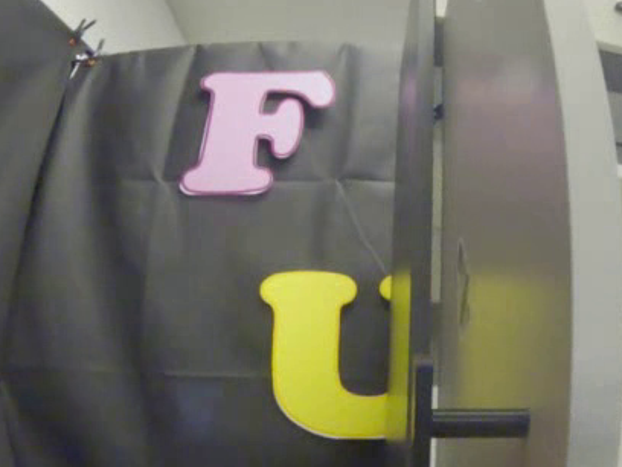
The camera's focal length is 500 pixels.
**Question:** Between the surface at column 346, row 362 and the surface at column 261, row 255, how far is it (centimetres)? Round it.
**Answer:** I'd say 23 centimetres.

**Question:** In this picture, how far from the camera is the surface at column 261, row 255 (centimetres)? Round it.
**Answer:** Maybe 76 centimetres.

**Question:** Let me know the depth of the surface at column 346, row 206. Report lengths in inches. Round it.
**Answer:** It's 31 inches away.

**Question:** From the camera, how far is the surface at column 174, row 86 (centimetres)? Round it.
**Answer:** Approximately 93 centimetres.

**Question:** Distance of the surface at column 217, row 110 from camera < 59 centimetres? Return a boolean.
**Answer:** false

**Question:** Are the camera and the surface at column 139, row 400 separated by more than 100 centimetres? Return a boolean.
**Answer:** false

